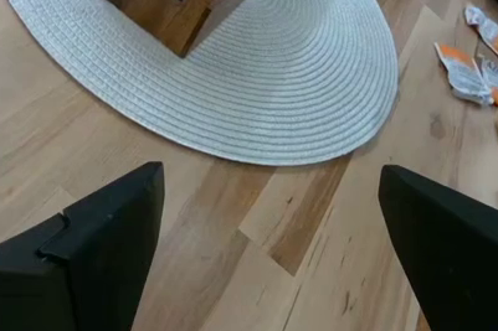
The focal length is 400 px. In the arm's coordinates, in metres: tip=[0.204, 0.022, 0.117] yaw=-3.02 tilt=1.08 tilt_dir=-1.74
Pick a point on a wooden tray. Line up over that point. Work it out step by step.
Wooden tray: at (179, 20)
Where the gripper would land: (147, 291)
Error right in the image ≈ -0.013 m (as if seen from straight overhead; perspective puts the point's pixel right of the landing spot)
Error up in the image ≈ 0.160 m
Image right, in the arm's axes = (cos(yaw), sin(yaw)) = (cos(-3.02), sin(-3.02)) = (-0.993, -0.121)
Image up, in the arm's axes = (-sin(yaw), cos(yaw)) = (0.121, -0.993)
Move = error right * image right + error up * image up = -0.013 * (-0.993, -0.121) + 0.160 * (0.121, -0.993) = (0.032, -0.157) m
Goal = tip + move = (0.204, 0.022) + (0.032, -0.157) = (0.236, -0.135) m
Distance to move = sqrt(0.032^2 + (-0.157)^2) = 0.160 m
Already lined up (within 0.02 m)? 0.160 >= 0.02, so no
